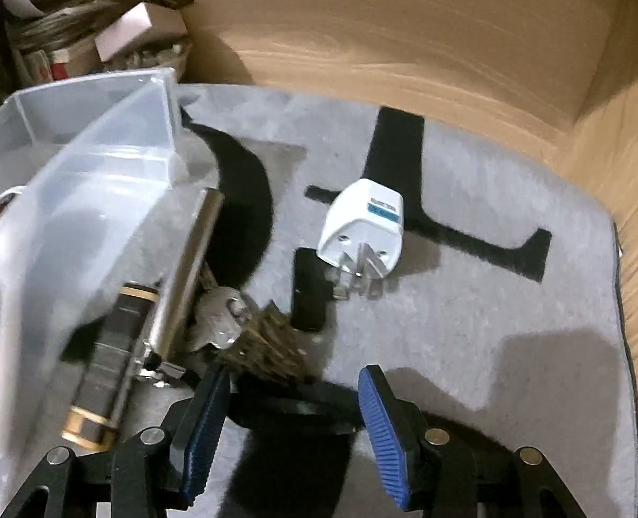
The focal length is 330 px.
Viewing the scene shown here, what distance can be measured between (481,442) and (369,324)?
0.077m

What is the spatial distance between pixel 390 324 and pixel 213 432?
9.4 cm

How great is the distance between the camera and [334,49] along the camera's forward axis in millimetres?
289

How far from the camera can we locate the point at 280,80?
12.80 inches

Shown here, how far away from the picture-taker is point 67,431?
8.8cm

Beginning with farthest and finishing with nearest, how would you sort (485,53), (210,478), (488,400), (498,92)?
(498,92) → (485,53) → (488,400) → (210,478)

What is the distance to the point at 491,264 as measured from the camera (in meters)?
0.181

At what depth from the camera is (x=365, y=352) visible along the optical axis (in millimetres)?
139

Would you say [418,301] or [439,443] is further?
[418,301]

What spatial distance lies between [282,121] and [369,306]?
17.2 centimetres

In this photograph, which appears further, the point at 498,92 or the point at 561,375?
the point at 498,92

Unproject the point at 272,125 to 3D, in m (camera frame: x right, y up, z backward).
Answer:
(-0.035, 0.107, -0.245)

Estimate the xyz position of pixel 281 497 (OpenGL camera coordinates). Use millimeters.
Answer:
(-12, -86, -96)

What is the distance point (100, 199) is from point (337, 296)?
0.166m

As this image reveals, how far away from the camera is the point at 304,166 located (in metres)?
0.215

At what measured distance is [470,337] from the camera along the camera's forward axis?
0.148 meters

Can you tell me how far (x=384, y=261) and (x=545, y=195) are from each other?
17.4 centimetres

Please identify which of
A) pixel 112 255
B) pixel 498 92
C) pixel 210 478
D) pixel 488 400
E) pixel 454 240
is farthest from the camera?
pixel 498 92

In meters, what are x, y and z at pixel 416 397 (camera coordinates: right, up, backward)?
(0.043, -0.058, -0.127)

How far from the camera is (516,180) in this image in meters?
0.225

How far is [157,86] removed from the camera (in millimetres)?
141

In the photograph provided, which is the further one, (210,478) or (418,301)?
(418,301)

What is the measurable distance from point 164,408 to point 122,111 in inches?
5.34
